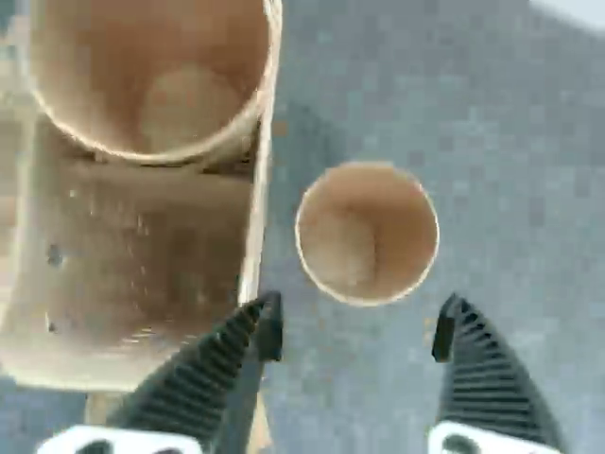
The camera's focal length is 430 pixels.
**Which of the spot at pixel 400,280 and the spot at pixel 311,24 is the camera farther from?**
the spot at pixel 311,24

**need distance the spot at pixel 300,282 to the spot at pixel 191,359**
21.5 cm

**Which of the spot at pixel 508,193 or the spot at pixel 191,359 is the shorter distance from the camera?**
the spot at pixel 191,359

**Tell me the distance from the camera to the spot at pixel 305,345.**
30.5 cm

**What is the distance between the camera and the spot at pixel 300,282?**
31.0 cm

**How far does the camera sit from the spot at pixel 486,177?**
33.7 cm

